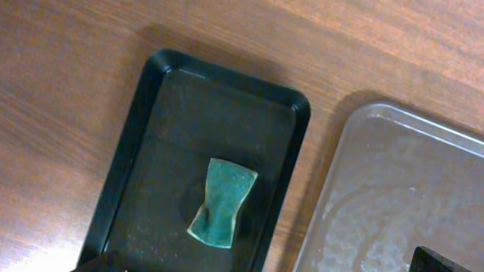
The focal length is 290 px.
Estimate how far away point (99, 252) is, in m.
0.335
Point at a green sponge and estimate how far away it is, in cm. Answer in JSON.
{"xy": [221, 202], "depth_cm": 32.1}
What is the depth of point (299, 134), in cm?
35.4
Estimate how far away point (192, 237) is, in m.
0.347
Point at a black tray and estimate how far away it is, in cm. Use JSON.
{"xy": [152, 117], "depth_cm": 34.8}
